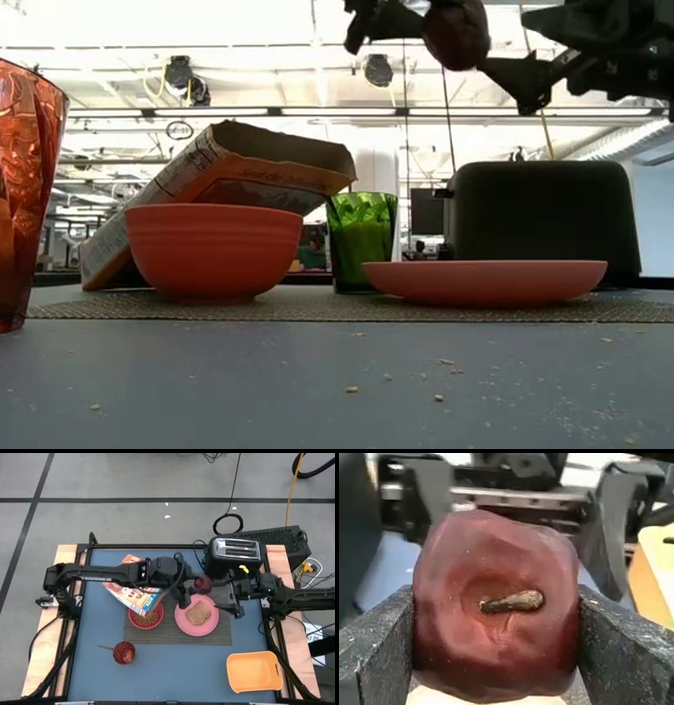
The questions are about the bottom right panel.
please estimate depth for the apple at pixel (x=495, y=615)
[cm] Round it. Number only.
9
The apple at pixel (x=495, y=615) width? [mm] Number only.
44
